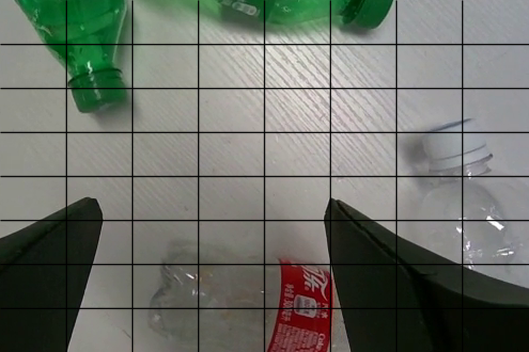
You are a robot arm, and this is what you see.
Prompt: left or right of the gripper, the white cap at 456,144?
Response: right

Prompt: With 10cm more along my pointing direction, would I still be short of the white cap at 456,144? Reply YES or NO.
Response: NO

